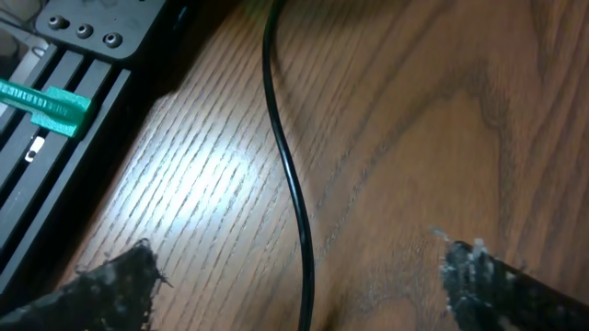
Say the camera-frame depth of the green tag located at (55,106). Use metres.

Approx. 0.148 m.

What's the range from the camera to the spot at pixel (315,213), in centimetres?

Approx. 15.1 cm.

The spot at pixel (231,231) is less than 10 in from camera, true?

Yes.

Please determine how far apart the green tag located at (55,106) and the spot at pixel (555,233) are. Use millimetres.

Approx. 249 mm.

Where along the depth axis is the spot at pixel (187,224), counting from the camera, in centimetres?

Approx. 15.7 cm.

